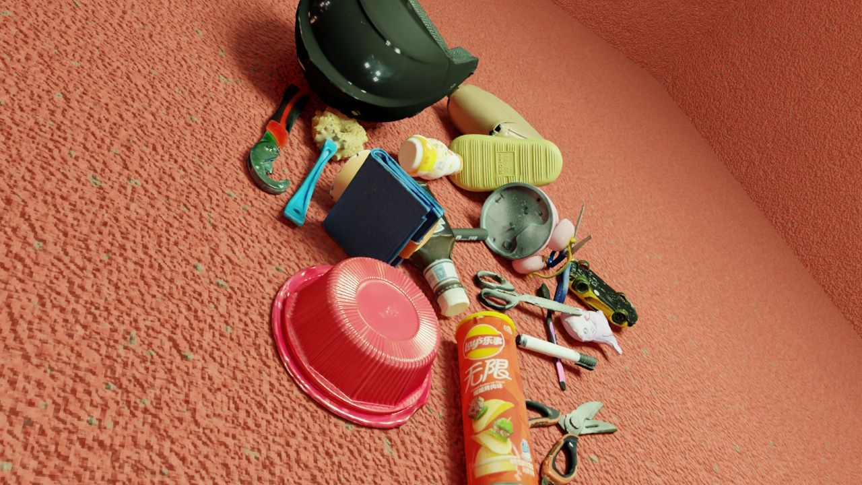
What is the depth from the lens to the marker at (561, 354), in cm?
84.0
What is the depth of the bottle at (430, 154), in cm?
95.5
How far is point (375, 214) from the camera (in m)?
0.676
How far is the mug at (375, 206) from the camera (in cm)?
75.5
